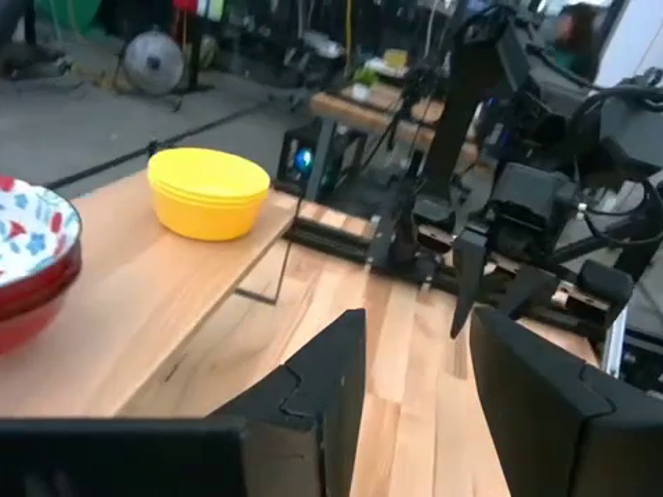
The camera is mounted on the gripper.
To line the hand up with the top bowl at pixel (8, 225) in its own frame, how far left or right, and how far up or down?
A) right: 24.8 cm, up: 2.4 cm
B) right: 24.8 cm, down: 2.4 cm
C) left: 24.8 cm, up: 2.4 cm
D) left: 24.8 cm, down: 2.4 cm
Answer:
D
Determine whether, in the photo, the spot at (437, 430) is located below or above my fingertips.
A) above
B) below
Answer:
B
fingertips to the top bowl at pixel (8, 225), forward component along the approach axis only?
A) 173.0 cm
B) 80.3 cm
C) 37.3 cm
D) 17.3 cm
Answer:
D
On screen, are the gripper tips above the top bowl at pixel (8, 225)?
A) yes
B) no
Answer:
B
